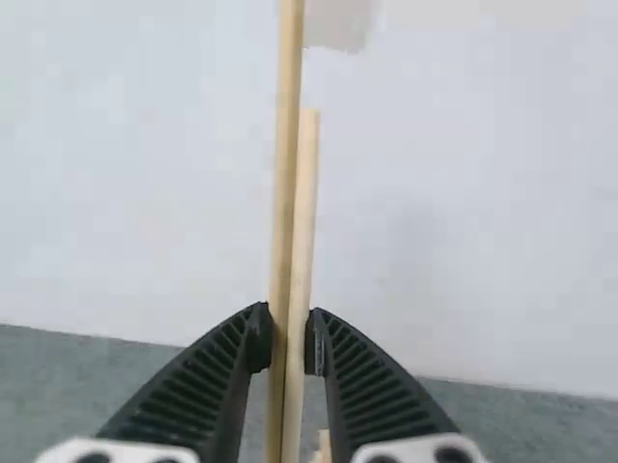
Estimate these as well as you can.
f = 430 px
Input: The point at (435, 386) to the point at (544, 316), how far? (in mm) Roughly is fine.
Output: 140
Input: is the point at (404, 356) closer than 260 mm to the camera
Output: No
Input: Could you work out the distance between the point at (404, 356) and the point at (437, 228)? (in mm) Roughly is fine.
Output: 174
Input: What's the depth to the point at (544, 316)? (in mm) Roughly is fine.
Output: 448
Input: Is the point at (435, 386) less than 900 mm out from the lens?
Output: Yes
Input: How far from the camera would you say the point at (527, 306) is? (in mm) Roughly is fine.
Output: 440
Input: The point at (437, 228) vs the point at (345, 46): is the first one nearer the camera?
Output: No
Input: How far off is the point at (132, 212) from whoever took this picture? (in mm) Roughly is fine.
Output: 402
